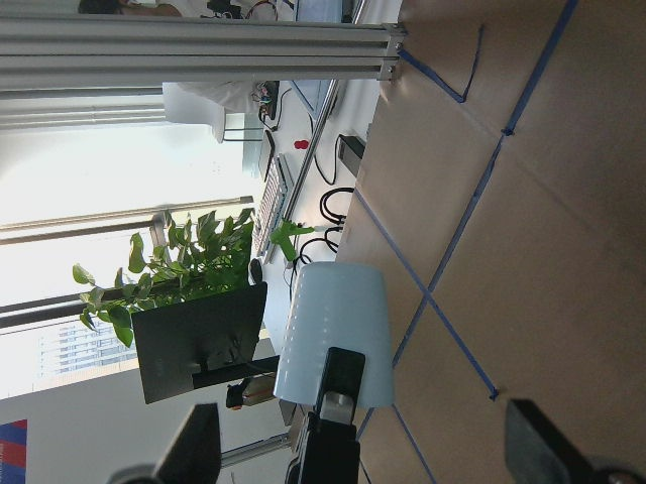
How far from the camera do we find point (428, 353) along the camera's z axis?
0.66 m

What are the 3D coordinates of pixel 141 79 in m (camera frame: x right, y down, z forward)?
(-0.193, -0.172, 0.494)

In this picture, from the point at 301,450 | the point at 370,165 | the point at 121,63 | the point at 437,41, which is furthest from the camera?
the point at 370,165

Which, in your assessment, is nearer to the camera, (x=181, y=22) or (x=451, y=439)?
(x=181, y=22)

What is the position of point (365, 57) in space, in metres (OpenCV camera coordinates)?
(0.051, -0.231, 0.588)

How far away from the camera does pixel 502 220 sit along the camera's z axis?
0.50 m

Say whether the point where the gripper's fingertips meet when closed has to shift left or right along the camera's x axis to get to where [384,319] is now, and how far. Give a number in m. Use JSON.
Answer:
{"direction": "right", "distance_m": 0.028}

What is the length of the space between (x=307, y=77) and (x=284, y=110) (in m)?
0.70

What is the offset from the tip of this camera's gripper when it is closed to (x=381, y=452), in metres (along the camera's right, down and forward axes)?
(0.090, 0.324, 0.692)

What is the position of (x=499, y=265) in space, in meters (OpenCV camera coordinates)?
(0.188, 0.026, 0.509)

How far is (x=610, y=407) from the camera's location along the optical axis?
41.2 centimetres

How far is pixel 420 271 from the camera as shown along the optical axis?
2.127ft

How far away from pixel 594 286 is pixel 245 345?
3.353 feet

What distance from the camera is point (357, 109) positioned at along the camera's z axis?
2.914 feet

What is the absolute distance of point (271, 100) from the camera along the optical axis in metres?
1.30

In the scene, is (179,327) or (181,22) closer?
(181,22)

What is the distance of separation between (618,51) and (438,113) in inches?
8.75

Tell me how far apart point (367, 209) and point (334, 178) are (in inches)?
10.92

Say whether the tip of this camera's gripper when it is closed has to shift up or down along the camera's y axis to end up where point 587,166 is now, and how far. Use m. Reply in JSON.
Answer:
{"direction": "up", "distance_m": 0.121}

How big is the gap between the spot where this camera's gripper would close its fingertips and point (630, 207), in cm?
32.2

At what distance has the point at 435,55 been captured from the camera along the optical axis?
0.55 m

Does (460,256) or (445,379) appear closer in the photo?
(460,256)

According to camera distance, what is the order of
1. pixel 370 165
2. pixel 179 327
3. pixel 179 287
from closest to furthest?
1. pixel 370 165
2. pixel 179 327
3. pixel 179 287

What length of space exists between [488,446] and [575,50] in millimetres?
449

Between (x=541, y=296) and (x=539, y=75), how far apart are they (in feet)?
0.69

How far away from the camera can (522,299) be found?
19.12 inches

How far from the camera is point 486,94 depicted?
0.49 metres
